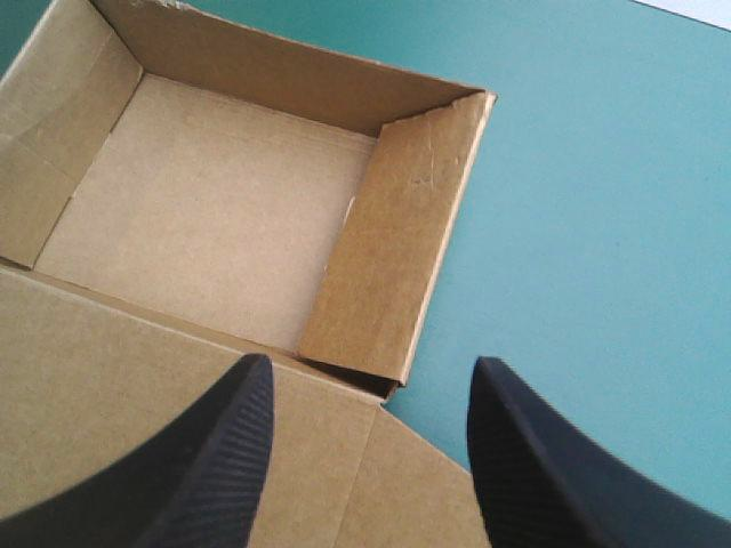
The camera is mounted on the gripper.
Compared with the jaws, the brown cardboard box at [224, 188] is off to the left.
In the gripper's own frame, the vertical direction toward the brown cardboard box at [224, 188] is down.
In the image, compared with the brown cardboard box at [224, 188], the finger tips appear lower.
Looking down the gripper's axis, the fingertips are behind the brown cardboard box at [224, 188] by 306 millimeters.
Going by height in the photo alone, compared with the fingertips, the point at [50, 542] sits lower.
